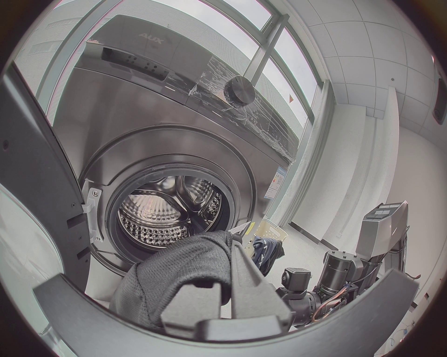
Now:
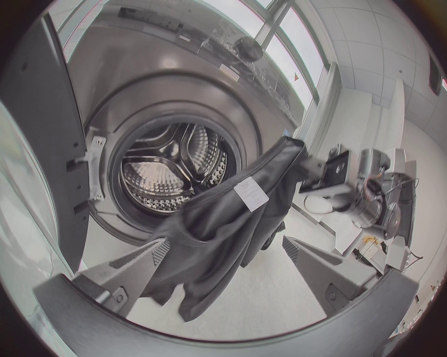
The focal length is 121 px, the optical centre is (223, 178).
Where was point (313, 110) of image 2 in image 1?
[309, 130]
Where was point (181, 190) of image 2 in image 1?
[178, 220]
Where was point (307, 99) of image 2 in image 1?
[302, 119]
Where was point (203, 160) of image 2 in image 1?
[200, 191]
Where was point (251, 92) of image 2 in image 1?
[242, 137]
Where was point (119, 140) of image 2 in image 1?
[114, 193]
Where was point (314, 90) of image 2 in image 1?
[309, 109]
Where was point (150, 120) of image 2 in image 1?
[142, 174]
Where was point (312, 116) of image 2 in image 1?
[308, 136]
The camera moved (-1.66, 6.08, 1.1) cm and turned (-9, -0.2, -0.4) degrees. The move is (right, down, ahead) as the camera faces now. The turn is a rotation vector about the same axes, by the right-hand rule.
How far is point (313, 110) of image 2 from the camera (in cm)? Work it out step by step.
In image 1: (309, 130)
Lens distortion: too large to triangulate
Estimated depth ≈ 157.5 cm
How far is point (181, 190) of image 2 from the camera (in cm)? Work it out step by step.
In image 1: (178, 220)
Lens distortion: small
Without the rotation = (178, 220) rotated by (9, 0.2, 0.4) degrees = (180, 199)
Shift in y = 199 − 190 = 9 px, too small to triangulate
Estimated depth ≈ 60.1 cm
